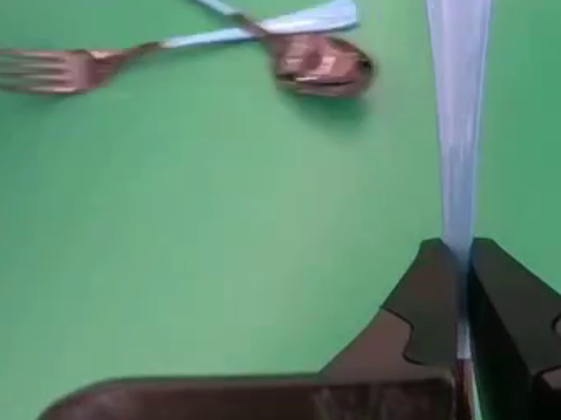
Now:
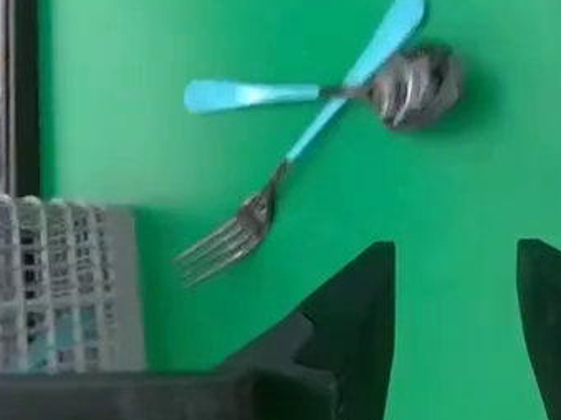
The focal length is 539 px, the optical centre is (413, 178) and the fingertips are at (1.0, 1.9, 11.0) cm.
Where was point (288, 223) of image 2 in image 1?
[117, 94]
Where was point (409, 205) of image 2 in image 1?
[259, 147]
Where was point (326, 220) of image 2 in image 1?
[159, 113]
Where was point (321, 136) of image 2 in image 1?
[206, 46]
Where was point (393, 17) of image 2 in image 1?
[329, 7]
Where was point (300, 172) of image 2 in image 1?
[161, 60]
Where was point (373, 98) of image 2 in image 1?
[271, 46]
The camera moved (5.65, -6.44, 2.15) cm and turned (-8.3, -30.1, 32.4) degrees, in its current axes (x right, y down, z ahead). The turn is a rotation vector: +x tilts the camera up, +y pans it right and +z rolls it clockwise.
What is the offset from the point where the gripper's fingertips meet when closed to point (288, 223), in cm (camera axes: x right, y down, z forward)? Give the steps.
Same point in image 1: (117, 94)
Lens distortion: small
Corrected for the turn = (117, 94) rotated by (8.3, 30.1, -32.4) degrees = (392, 111)
Disparity in y = 111 − 223 = -112 px
Pixels from centre = 111 − 178 = -67 px
Depth = (focal length × move down − pixels from centre × move ahead) / disparity = (539 × (-6.44) − (-67) × 2.15) / (-112) = (-3471.16 − (-144.05)) / (-112) = -3327.11 / (-112) = 29.7 cm
Right of the camera = (x − centre x) × depth / focal length = (288 − 413) × 29.7 / 539 = -6.9 cm
Down from the camera = (y − centre y) × depth / focal length = (223 − 178) × 29.7 / 539 = 2.5 cm
Offset = (right, down, depth) − fingertips = (-6.9, 2.5, 29.7) − (1.0, 1.9, 11.0) = (-7.9, 0.6, 18.7) cm
Would closing now pinch that exact spot? no
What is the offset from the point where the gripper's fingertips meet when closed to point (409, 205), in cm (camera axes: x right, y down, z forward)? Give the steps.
Same point in image 1: (259, 147)
Lens distortion: small
Corrected for the turn = (259, 147) rotated by (8.3, 30.1, -32.4) degrees = (519, 79)
Disparity in y = 79 − 205 = -126 px
Pixels from centre = 79 − 178 = -99 px
Depth = (focal length × move down − pixels from centre × move ahead) / disparity = (539 × (-6.44) − (-99) × 2.15) / (-126) = (-3471.16 − (-212.85)) / (-126) = -3258.31 / (-126) = 25.9 cm
Right of the camera = (x − centre x) × depth / focal length = (409 − 413) × 25.9 / 539 = -0.2 cm
Down from the camera = (y − centre y) × depth / focal length = (205 − 178) × 25.9 / 539 = 1.3 cm
Offset = (right, down, depth) − fingertips = (-0.2, 1.3, 25.9) − (1.0, 1.9, 11.0) = (-1.2, -0.6, 14.9) cm
Would closing now pinch that exact spot? no
